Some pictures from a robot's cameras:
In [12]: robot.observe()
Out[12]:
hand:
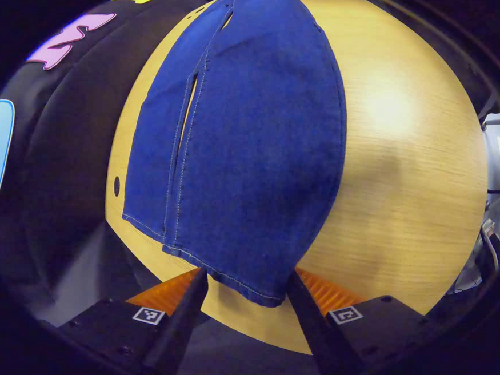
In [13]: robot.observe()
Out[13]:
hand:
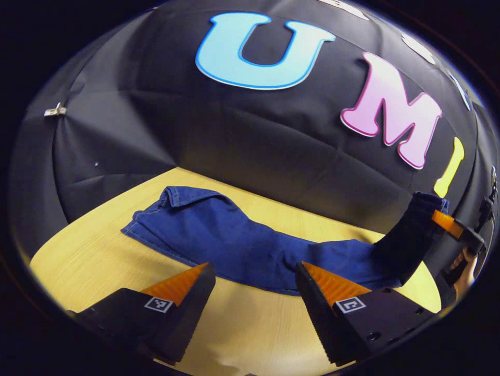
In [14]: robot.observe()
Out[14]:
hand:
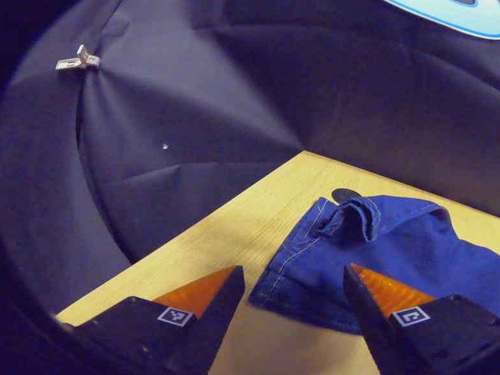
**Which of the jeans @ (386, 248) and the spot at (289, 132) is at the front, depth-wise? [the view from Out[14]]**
The jeans @ (386, 248) is closer.

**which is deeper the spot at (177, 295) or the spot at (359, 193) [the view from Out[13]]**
Farther: the spot at (359, 193)

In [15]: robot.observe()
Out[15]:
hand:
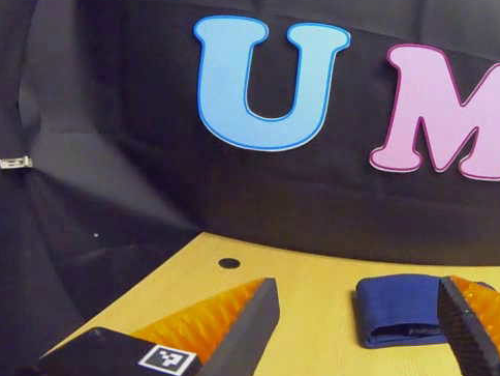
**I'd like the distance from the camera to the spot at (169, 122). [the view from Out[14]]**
About 40.2 centimetres from the camera.

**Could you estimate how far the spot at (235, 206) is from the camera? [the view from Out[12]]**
Approximately 17.2 centimetres.

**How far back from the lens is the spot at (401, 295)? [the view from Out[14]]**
Somewhere near 7.6 centimetres.

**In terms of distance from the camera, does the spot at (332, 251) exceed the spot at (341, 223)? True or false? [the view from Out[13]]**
False.

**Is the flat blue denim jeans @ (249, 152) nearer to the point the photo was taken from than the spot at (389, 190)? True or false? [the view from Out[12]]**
False.

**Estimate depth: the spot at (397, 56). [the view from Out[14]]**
About 16.8 centimetres.

